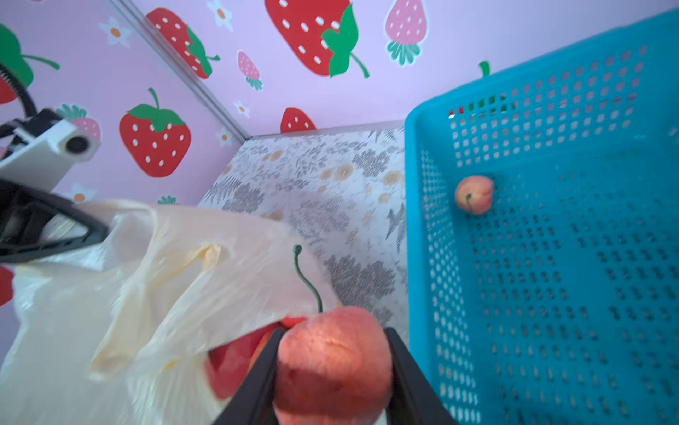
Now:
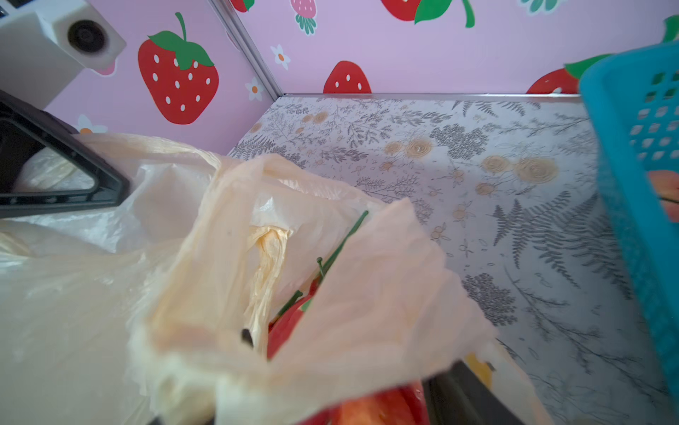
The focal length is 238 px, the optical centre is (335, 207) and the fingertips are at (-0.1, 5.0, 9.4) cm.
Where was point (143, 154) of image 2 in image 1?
[115, 209]
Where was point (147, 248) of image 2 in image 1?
[121, 266]
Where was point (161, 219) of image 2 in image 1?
[128, 246]
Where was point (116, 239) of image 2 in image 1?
[102, 262]
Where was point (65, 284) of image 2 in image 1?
[74, 291]
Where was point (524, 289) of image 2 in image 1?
[401, 267]
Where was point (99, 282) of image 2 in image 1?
[93, 288]
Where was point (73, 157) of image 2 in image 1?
[72, 218]
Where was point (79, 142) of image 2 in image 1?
[75, 209]
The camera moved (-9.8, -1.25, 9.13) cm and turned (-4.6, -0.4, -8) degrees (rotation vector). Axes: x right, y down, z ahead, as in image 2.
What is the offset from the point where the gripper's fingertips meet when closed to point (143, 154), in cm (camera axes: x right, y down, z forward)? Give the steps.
Match in image 1: (115, 209)
Lens distortion: small
Corrected for the turn = (115, 209) rotated by (4.6, 0.4, 8) degrees = (120, 159)
Disparity in x = 120 − 143 = -23 px
Pixels from centre = 120 − 335 = -215 px
Depth = (focal length × move right − pixels from centre × move ahead) ÷ disparity = (238 × (-9.8) − (-215) × 9.13) ÷ (-23) = (-2332.4 − (-1962.95)) ÷ (-23) = -369.45 ÷ (-23) = 16.1 cm
Right of the camera ≈ -13.1 cm
Down from the camera ≈ -3.3 cm
From the fingertips = (right, down, depth) − fingertips = (-13.1, -3.3, 16.1) − (-0.1, 5.0, 9.4) = (-13.0, -8.3, 6.7) cm
If I closed now, would that point be between the fingertips? no
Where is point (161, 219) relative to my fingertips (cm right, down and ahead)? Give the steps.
Match in image 1: (128, 246)
Lens distortion: small
Corrected for the turn = (128, 246) rotated by (4.6, 0.4, 8) degrees = (130, 198)
Disparity in x = 130 − 161 = -31 px
Pixels from centre = 130 − 335 = -205 px
Depth = (focal length × move right − pixels from centre × move ahead) ÷ disparity = (238 × (-9.8) − (-205) × 9.13) ÷ (-31) = (-2332.4 − (-1871.65)) ÷ (-31) = -460.75 ÷ (-31) = 14.9 cm
Right of the camera = (x − centre x) × depth ÷ focal length = (161 − 335) × 14.9 ÷ 238 = -10.9 cm
Down from the camera = (y − centre y) × depth ÷ focal length = (219 − 207) × 14.9 ÷ 238 = 0.8 cm
From the fingertips = (right, down, depth) − fingertips = (-10.9, 0.8, 14.9) − (-0.1, 5.0, 9.4) = (-10.8, -4.2, 5.5) cm
If I closed now, would that point be between the fingertips? no
